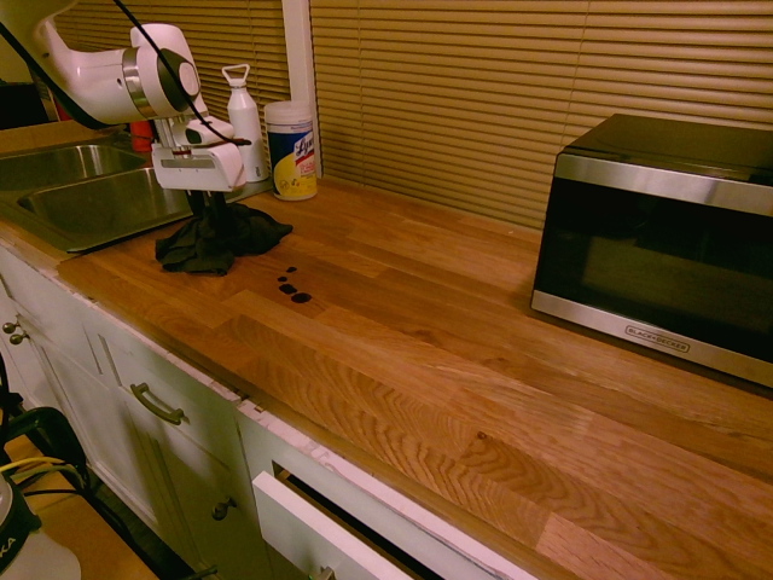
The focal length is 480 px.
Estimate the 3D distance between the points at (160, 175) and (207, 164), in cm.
13.7
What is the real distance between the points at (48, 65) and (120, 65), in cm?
8.3
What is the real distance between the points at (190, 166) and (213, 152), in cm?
8.4
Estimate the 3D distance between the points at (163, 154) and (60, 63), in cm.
23.6
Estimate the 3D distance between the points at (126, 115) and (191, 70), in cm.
11.5
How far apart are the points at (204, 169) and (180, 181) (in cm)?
7.8
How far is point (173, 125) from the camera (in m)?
0.755
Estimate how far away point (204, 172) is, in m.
0.795
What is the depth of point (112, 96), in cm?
65.1
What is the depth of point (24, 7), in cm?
48.6
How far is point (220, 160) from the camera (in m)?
0.756
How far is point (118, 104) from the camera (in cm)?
65.9
